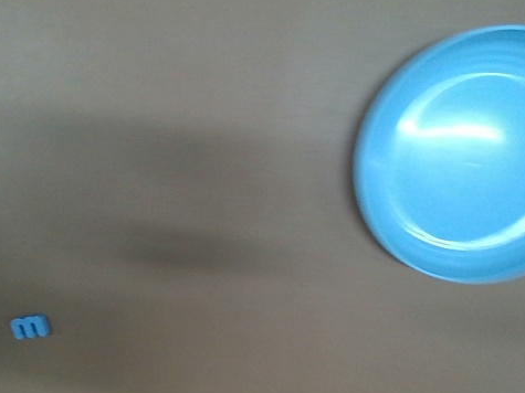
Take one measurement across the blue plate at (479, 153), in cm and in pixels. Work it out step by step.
Real size ≈ 19.7 cm
Opposite edges: (473, 30), (473, 283)
Size in pixels = 283 - 30 = 253 px
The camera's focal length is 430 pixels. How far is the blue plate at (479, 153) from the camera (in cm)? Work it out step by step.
Depth = focal length · real size / size in pixels = 430 · 19.7 / 253 = 33.5 cm
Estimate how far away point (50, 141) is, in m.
0.39
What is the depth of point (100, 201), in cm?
40.3
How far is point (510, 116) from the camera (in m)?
0.34
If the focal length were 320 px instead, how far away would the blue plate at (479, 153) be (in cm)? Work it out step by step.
Depth = focal length · real size / size in pixels = 320 · 19.7 / 253 = 24.9 cm
